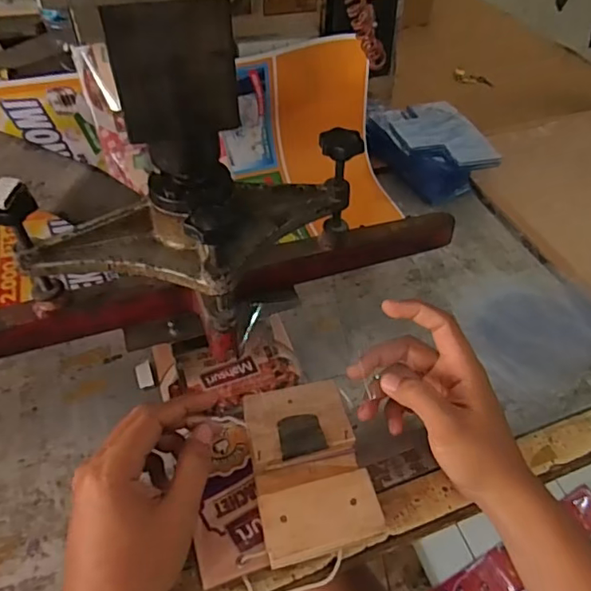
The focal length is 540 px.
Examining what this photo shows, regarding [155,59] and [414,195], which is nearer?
[155,59]

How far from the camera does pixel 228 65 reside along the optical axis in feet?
1.06

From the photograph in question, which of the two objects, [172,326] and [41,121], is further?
[41,121]

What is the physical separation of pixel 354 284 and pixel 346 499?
0.26m

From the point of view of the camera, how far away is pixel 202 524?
39.5 centimetres

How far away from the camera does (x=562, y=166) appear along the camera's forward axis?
2.342 feet

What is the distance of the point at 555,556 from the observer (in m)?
0.36

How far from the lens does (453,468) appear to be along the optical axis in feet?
1.23

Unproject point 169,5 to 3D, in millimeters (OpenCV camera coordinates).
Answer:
(-66, -155, 289)

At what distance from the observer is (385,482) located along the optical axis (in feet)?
1.38

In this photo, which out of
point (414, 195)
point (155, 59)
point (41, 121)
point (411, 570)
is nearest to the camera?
point (155, 59)

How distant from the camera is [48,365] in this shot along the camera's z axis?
0.50 meters

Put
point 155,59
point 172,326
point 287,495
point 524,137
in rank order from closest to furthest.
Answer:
point 155,59
point 287,495
point 172,326
point 524,137

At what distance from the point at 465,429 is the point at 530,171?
480 millimetres

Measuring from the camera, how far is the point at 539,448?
0.44 m

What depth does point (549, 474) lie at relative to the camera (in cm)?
43.0

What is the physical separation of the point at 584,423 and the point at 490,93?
2.103ft

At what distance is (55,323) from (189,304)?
4.11 inches

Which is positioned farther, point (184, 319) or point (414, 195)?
point (414, 195)

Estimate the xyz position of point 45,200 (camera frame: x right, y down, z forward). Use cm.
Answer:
(-19.9, -7.6, 44.5)

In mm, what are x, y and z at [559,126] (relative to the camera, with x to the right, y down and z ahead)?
(413, -264, 803)

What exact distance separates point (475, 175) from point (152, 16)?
0.53m

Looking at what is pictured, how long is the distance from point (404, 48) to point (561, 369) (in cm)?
75.9
